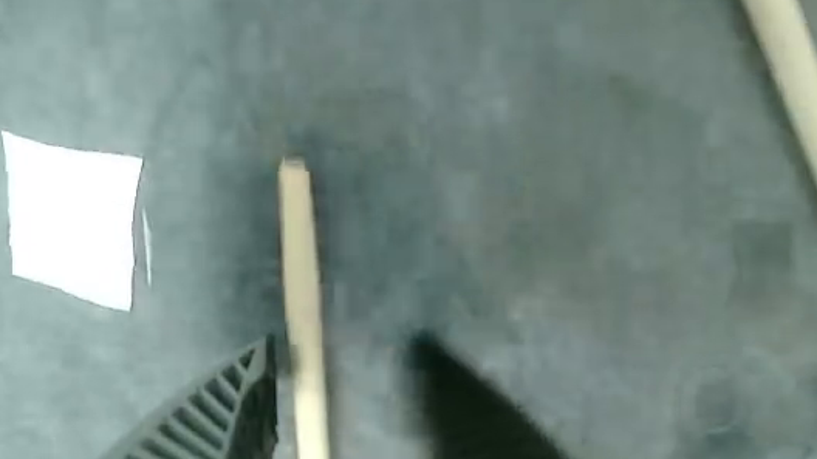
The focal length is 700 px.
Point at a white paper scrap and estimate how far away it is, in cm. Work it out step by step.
Pixel: (73, 217)
Edge pixels: (8, 225), (146, 216)
Span in the image = √((146 − 8)² + (225 − 216)²) = 138 px
Physical span ≈ 2.0 cm
Distance = focal length × physical span ÷ span in the image = 700 × 2.0 ÷ 138 = 10.1 cm
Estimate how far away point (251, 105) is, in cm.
9.7
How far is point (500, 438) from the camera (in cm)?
9.7
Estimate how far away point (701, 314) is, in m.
0.11
